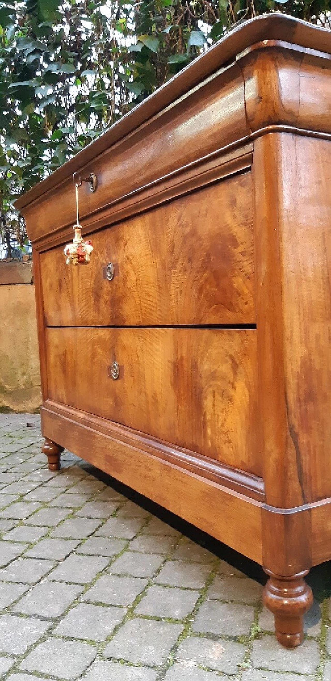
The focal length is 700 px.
Measure longest side of the stone paver near x=144, y=641.
A. 93 mm
B. 132 mm
C. 66 mm
D. 188 mm
B
Looking at the turned wooden foot near x=288, y=605, how wide is it?
A. 46 mm
B. 29 mm
C. 73 mm
D. 18 mm
C
depth check: the stone paver near x=144, y=641 vs the lower drawer front near x=165, y=385, which is farther
A. the lower drawer front
B. the stone paver
A
How long is the turned wooden foot near x=288, y=605 physically?
A. 67 mm
B. 39 mm
C. 196 mm
D. 115 mm
D
Not the pixel distance, the real one: how far is the lower drawer front near x=165, y=385 from the stone paver near x=144, y=641?
A. 492 mm
B. 810 mm
A
